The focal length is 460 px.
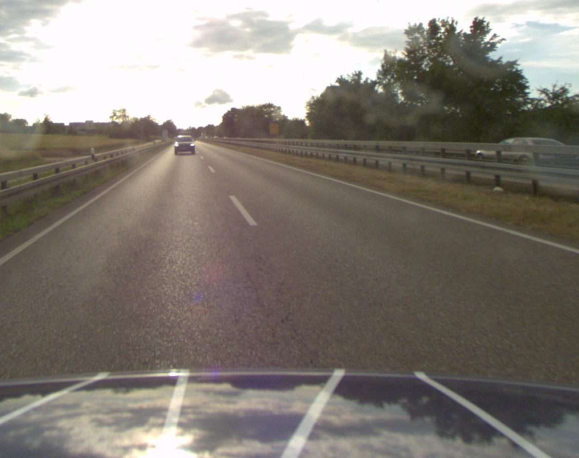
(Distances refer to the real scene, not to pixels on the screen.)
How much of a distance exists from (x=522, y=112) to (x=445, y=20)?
34.9 ft

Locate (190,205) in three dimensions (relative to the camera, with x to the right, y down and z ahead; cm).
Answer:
(-239, -51, 1070)

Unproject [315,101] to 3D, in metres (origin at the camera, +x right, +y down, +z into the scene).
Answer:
(3.64, -19.52, 71.26)

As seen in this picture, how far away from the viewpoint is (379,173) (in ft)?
61.8

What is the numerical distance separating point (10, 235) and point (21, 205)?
1444mm

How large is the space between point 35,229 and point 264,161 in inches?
764

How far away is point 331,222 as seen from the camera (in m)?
9.01

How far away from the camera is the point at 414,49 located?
124ft

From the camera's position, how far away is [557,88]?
2950 centimetres

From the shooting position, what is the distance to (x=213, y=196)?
40.5ft

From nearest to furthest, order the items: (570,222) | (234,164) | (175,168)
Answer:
1. (570,222)
2. (175,168)
3. (234,164)

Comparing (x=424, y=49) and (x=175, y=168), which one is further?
(x=424, y=49)

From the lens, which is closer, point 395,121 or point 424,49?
point 424,49

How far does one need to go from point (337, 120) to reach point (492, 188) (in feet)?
169

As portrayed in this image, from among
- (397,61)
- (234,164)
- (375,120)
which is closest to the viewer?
(234,164)

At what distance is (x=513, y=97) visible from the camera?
117 ft

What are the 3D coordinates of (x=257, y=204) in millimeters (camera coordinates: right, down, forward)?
(-820, -568, 11034)

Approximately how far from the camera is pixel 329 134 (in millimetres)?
70832

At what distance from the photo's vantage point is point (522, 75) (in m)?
34.7

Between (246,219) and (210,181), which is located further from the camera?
(210,181)

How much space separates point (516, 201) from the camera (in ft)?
40.4

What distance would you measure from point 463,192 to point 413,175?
190 inches

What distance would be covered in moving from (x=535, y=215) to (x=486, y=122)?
90.5 ft
